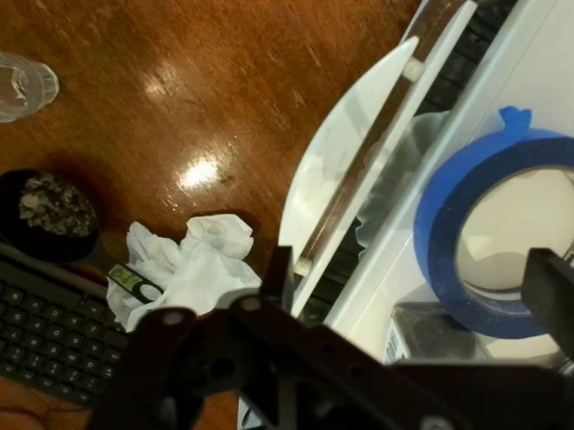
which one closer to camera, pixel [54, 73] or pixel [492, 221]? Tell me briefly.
Going with pixel [492, 221].
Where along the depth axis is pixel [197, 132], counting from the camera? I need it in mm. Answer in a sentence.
It's about 415 mm away.
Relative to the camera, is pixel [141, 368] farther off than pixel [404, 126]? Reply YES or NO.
NO
